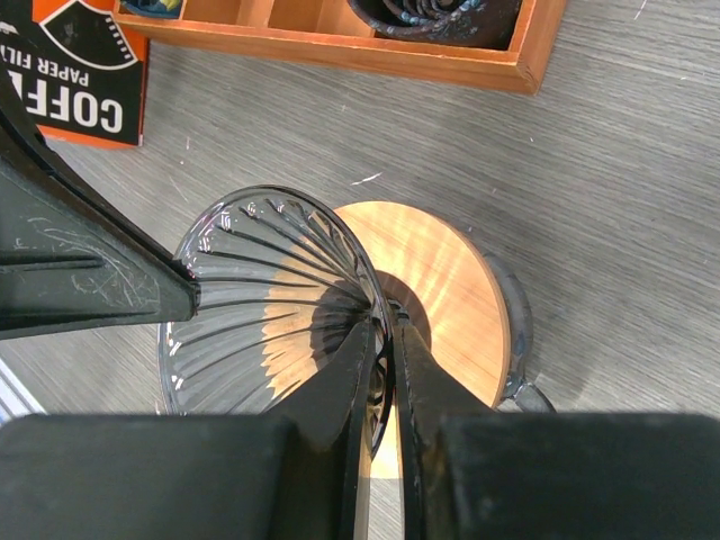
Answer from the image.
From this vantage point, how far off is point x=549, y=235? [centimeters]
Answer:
27.3
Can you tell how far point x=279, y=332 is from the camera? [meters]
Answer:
0.204
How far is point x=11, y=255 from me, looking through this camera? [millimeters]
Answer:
173
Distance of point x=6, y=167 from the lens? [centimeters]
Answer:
15.9
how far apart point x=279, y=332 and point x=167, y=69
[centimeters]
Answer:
35.0
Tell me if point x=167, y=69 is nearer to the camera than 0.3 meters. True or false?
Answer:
False
